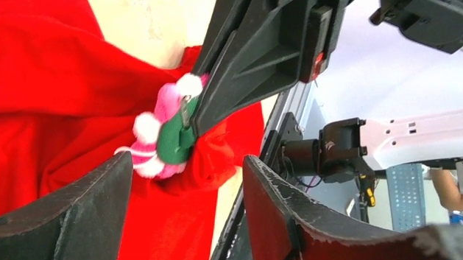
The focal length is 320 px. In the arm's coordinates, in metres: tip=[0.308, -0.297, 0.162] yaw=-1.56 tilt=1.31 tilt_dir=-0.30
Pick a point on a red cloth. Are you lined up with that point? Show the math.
Red cloth: pixel (18, 95)
Where the gripper would land if lowered vertically: (142, 165)
Error right in the picture: about -0.036 m
Error up in the picture: about 0.051 m
Picture right, in the arm's axes = (cos(yaw), sin(yaw)) = (cos(-1.56), sin(-1.56)) = (0.011, -1.000)
Picture up, in the arm's axes = (-sin(yaw), cos(yaw)) = (1.000, 0.011)
Move = error right * picture right + error up * picture up = -0.036 * (0.011, -1.000) + 0.051 * (1.000, 0.011) = (0.051, 0.037) m
New position = tip + move = (0.308, -0.297) + (0.051, 0.037) = (0.359, -0.260) m
Length of the move = sqrt(0.051^2 + 0.037^2) = 0.063 m
Lined up (within 0.02 m)? 0.063 >= 0.02, so no
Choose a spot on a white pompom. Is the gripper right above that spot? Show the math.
White pompom: pixel (147, 124)
Where the gripper would land if lowered vertically: (142, 165)
Error right in the picture: about -0.007 m
Error up in the picture: about 0.019 m
Picture right, in the arm's axes = (cos(yaw), sin(yaw)) = (cos(-1.56), sin(-1.56)) = (0.011, -1.000)
Picture up, in the arm's axes = (-sin(yaw), cos(yaw)) = (1.000, 0.011)
Move = error right * picture right + error up * picture up = -0.007 * (0.011, -1.000) + 0.019 * (1.000, 0.011) = (0.019, 0.007) m
New position = tip + move = (0.308, -0.297) + (0.019, 0.007) = (0.327, -0.290) m
Length of the move = sqrt(0.019^2 + 0.007^2) = 0.02025 m
Lined up (within 0.02 m)? 0.02025 >= 0.02, so no
